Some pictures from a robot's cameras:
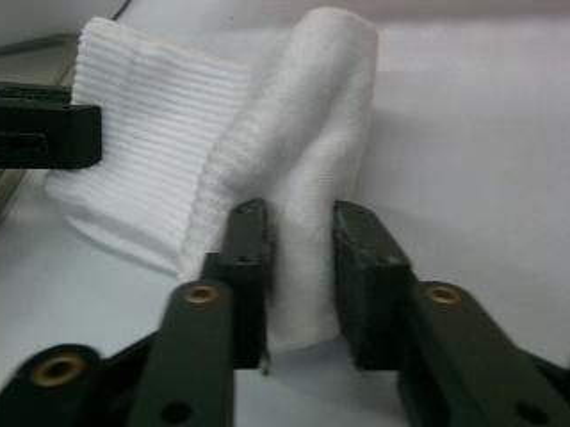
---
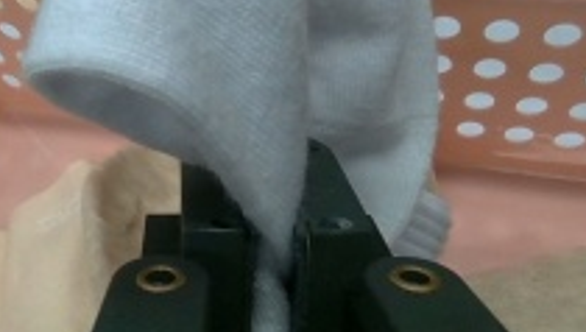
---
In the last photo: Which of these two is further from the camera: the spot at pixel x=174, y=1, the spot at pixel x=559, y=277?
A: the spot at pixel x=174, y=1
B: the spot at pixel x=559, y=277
B
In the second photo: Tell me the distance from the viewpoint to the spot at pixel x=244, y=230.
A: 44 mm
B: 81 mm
B
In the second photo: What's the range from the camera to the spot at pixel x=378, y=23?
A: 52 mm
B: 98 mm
B
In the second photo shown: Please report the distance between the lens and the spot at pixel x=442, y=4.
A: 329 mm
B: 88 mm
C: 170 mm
C
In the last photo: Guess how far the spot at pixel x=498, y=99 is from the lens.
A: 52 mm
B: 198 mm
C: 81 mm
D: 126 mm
B
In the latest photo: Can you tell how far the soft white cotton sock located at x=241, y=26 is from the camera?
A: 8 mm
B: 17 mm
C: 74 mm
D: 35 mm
C
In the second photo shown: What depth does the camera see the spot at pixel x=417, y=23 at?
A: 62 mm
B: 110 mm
B
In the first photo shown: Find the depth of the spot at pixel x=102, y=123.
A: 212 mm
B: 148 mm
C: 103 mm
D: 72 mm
B
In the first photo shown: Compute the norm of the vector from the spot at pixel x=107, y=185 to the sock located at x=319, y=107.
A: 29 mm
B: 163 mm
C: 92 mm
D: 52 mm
C
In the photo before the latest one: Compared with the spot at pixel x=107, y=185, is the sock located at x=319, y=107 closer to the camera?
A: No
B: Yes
B
